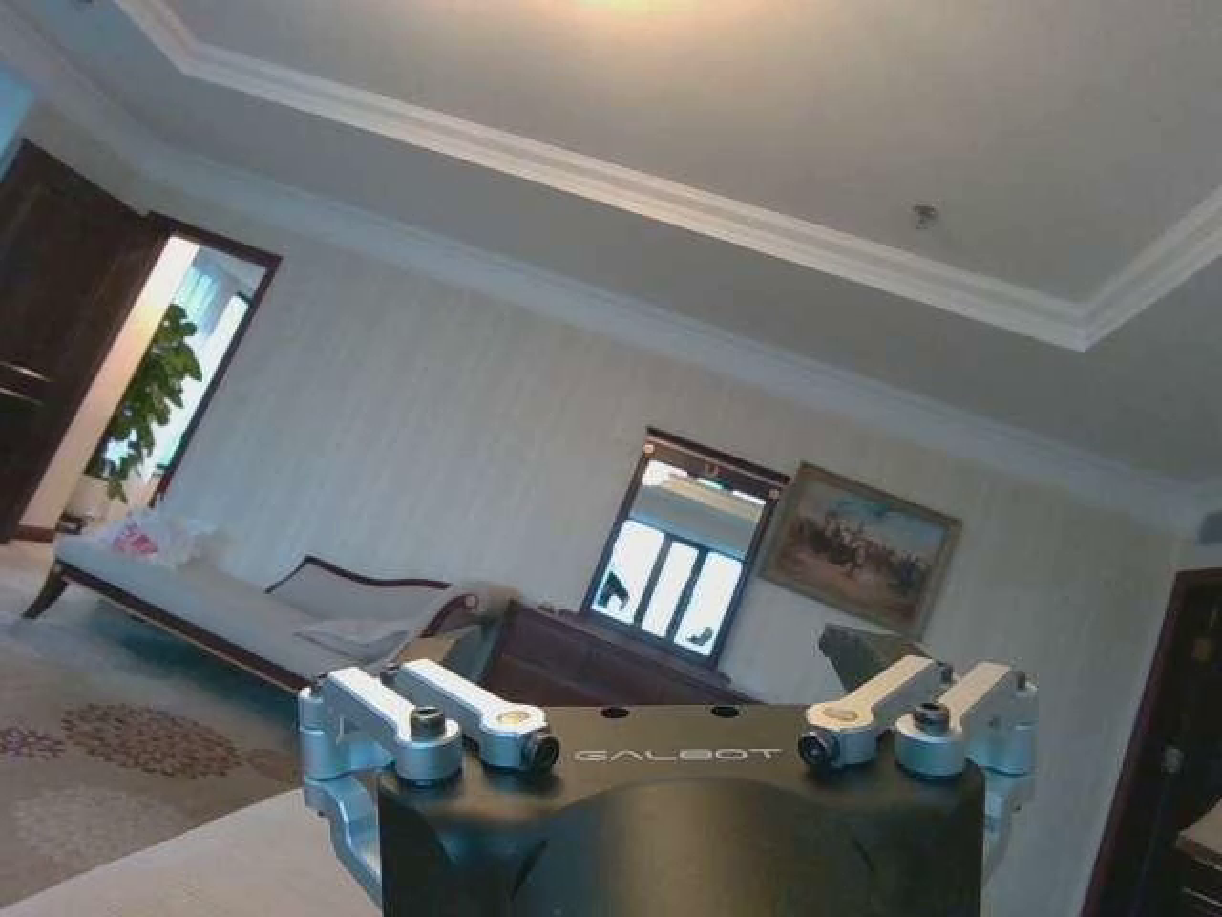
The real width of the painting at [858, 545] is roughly 0.83 m.
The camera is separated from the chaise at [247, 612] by 3.12 m.
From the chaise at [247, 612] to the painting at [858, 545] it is 2.74 m.
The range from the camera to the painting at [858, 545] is 3.57 m.
